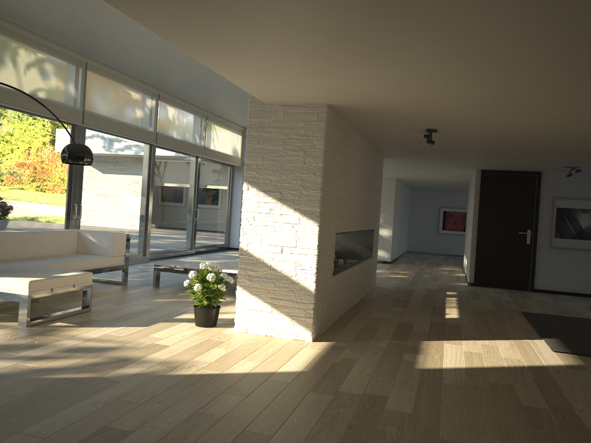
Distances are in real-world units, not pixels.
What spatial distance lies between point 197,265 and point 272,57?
3886 mm

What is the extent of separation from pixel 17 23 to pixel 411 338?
5640 mm

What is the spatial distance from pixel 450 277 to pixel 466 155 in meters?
3.47

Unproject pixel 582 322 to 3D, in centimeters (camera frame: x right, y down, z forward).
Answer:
(324, 122, 578)

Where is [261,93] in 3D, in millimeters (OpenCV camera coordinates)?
(-266, -938, 3960)

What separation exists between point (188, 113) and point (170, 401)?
8014mm

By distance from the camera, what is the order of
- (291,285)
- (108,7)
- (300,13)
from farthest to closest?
(108,7) → (291,285) → (300,13)

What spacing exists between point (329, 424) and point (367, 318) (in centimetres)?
280

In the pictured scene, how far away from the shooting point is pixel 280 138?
4.28m

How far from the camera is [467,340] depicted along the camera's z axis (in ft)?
15.2

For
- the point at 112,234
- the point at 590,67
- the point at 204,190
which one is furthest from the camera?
the point at 204,190

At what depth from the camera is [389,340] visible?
4.42m

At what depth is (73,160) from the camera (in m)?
4.62

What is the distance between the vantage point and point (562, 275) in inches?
322

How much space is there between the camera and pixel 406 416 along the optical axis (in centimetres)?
274

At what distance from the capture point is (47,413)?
250 cm

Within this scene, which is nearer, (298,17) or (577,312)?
(298,17)

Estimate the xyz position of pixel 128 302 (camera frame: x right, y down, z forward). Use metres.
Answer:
(-1.74, 0.92, 5.34)

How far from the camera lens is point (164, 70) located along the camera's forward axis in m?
7.67

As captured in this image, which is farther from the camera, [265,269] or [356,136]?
[356,136]

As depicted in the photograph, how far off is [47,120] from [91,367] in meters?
4.54

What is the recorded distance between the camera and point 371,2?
213 centimetres
